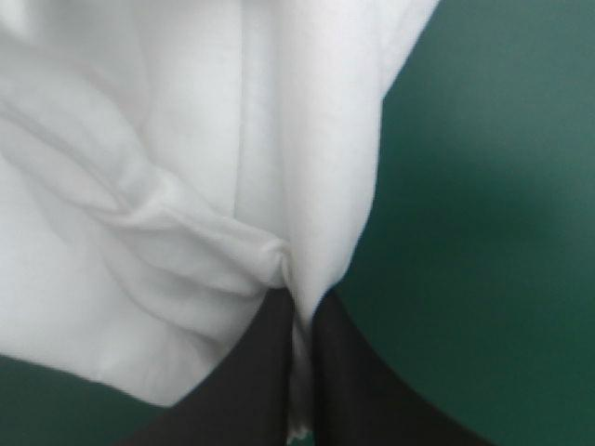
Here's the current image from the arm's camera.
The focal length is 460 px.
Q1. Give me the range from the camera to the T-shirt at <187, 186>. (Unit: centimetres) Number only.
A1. 11.9

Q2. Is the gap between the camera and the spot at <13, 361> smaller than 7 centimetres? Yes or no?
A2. No

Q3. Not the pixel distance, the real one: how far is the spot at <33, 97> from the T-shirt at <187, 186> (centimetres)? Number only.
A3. 4.2

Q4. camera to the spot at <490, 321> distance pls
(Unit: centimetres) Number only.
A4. 13.1

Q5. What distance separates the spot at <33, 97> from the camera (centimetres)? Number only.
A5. 11.3

